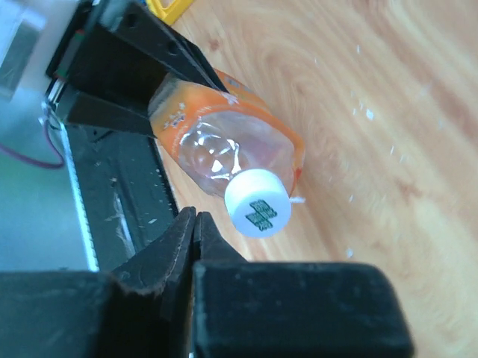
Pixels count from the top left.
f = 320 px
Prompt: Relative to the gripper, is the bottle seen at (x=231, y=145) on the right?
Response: yes

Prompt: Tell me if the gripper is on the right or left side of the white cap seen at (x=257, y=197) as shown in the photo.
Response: left

